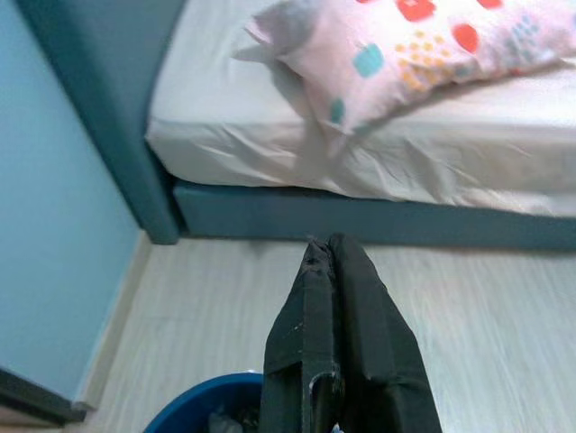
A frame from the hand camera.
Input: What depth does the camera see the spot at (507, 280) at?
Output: 95.6cm
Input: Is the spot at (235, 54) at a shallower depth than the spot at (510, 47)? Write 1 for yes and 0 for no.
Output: 0
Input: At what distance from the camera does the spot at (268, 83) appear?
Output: 77.6cm
